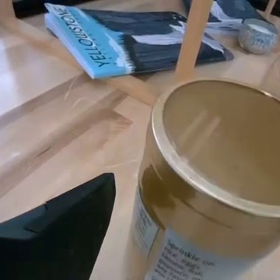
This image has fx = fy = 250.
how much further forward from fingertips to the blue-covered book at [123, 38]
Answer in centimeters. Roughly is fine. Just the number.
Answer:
25
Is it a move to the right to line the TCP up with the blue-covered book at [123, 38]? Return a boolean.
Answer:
false
